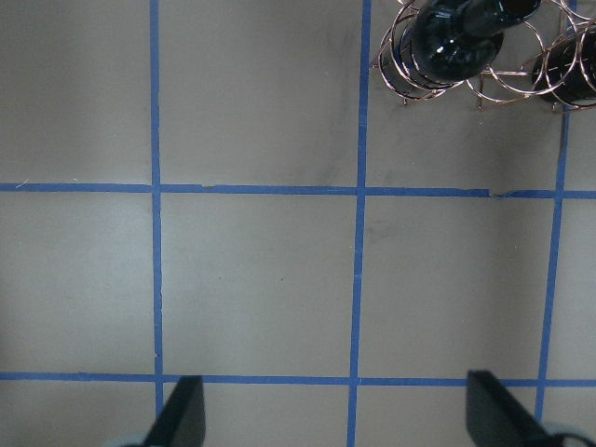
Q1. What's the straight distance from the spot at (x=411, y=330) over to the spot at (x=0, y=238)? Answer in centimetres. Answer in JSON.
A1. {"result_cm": 51.7}

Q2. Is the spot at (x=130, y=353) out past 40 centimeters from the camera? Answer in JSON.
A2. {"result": true}

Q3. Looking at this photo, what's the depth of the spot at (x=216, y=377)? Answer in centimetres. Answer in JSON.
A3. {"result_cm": 54.4}

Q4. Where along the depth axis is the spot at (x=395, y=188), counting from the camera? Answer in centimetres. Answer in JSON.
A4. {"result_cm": 51.5}

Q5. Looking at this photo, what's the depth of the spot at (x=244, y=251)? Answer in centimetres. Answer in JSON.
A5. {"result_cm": 52.4}

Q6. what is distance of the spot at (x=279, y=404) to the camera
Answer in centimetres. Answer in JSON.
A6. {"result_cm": 54.8}

